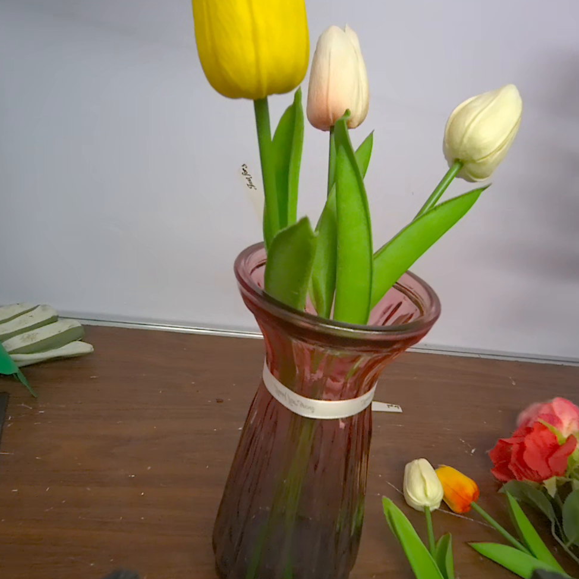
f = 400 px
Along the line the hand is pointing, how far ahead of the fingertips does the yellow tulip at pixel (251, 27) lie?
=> approx. 85 mm
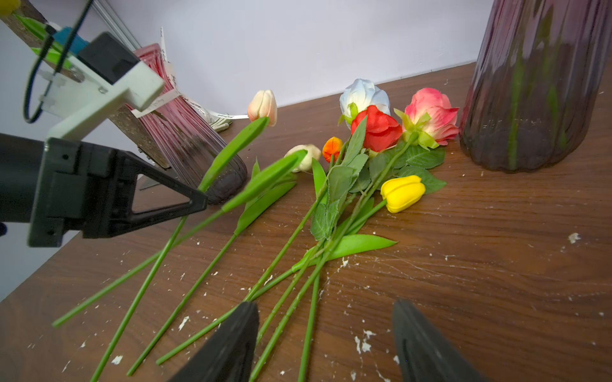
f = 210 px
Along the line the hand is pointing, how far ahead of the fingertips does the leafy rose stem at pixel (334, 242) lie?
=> approx. 121 mm
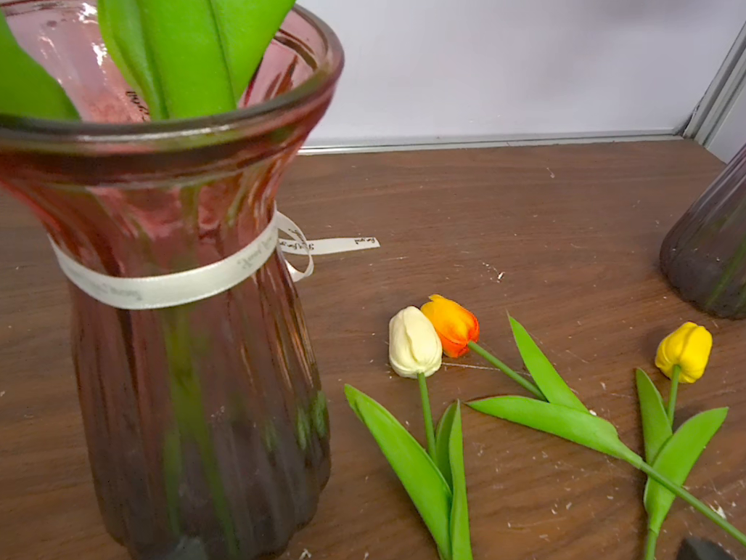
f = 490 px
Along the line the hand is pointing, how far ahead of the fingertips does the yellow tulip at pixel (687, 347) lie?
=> approx. 237 mm
